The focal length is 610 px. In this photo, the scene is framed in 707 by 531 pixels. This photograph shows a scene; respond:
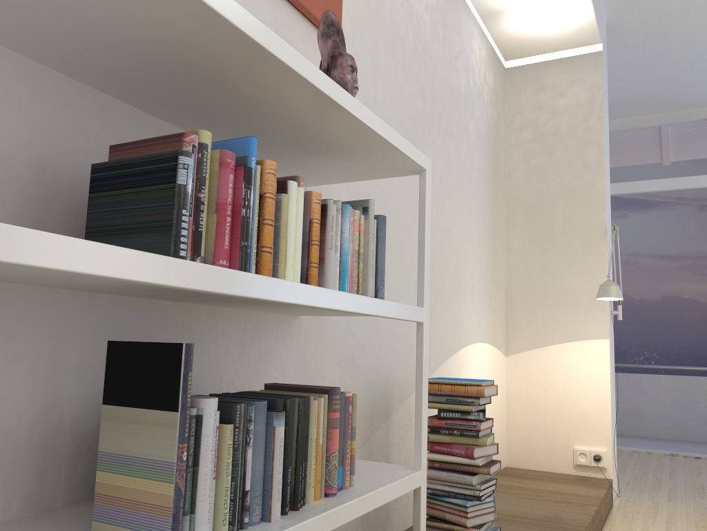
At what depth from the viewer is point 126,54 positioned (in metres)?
1.18

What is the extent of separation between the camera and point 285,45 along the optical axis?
1.20m

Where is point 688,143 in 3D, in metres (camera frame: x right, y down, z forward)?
(3.97, -1.44, 7.25)

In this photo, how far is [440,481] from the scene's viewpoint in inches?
95.1

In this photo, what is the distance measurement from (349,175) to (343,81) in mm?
315

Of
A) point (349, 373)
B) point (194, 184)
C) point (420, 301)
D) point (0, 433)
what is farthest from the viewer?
point (349, 373)

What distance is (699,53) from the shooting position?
17.3ft

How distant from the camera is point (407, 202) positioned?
2918 millimetres

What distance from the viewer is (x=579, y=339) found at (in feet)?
14.0

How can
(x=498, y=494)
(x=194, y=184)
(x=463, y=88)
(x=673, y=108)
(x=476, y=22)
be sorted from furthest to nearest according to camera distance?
(x=673, y=108) > (x=476, y=22) > (x=463, y=88) > (x=498, y=494) > (x=194, y=184)

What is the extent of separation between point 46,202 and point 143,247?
375 millimetres

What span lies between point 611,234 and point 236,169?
4.06 meters

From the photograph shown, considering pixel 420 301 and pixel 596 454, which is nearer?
pixel 420 301

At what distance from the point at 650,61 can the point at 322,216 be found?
16.9ft

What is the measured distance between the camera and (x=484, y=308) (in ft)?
13.3

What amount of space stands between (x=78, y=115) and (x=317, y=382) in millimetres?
1200

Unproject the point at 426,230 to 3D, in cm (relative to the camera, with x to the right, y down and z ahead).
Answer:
(22, -11, 185)

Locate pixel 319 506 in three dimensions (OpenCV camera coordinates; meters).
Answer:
(-0.07, 0.52, 1.32)

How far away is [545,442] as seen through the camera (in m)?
4.30

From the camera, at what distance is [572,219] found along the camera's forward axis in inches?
174

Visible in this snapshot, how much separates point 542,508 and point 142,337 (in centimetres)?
259

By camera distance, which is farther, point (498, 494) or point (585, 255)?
point (585, 255)

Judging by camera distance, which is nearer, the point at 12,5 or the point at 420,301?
the point at 12,5
